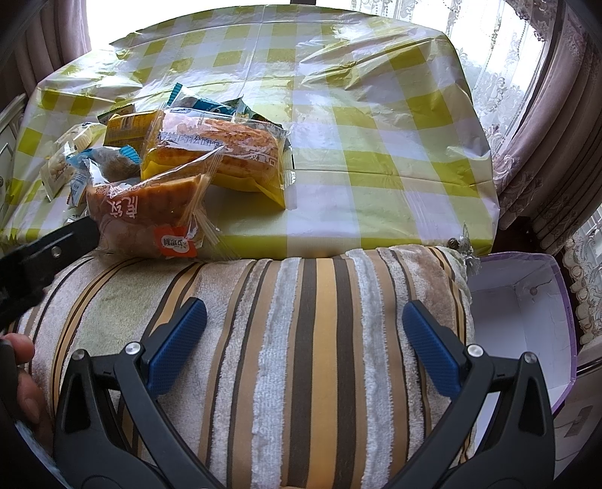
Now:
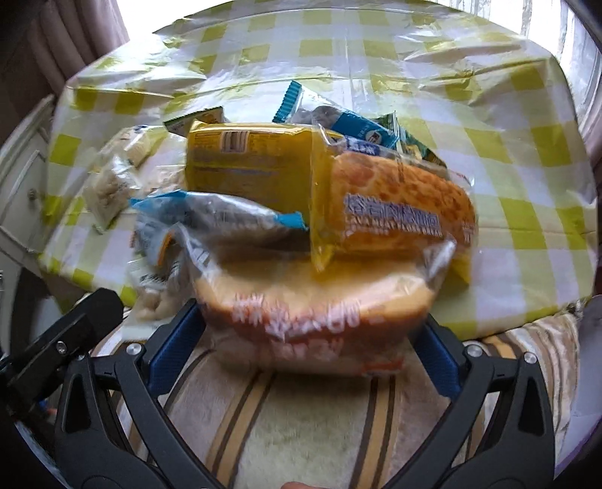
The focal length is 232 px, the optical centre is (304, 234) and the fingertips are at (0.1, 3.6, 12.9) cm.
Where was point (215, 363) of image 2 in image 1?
[97, 259]
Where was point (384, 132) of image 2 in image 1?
[223, 108]
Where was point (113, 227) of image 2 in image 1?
[58, 195]
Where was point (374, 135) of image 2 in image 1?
[215, 110]
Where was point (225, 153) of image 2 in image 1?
[122, 130]
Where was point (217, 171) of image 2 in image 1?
[118, 142]
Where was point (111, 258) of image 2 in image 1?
[53, 214]
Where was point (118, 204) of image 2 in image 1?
[63, 178]
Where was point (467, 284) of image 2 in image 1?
[283, 207]
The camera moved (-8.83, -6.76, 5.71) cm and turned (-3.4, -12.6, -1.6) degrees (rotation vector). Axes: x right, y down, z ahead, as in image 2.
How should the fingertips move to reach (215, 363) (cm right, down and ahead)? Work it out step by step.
In image 1: (97, 259)
Lens distortion: too large to triangulate
Depth by eye ≈ 11.3 cm
Right of the camera ≈ -5.2 cm
Down from the camera ≈ 7.5 cm
From the fingertips = (right, down, depth) − fingertips = (-5.2, 7.5, 11.3) − (0.1, 3.6, 12.9) = (-5.3, 3.9, -1.6) cm
Between the fingers? no
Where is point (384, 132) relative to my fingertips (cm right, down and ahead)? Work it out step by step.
In image 1: (223, 108)
Lens distortion: too large to triangulate
Depth by eye ≈ 14.9 cm
Right of the camera ≈ 5.8 cm
Down from the camera ≈ -7.3 cm
From the fingertips = (right, down, depth) − fingertips = (5.8, -7.3, 14.9) − (0.1, 3.6, 12.9) = (5.7, -10.9, 2.0) cm
Between the fingers? no
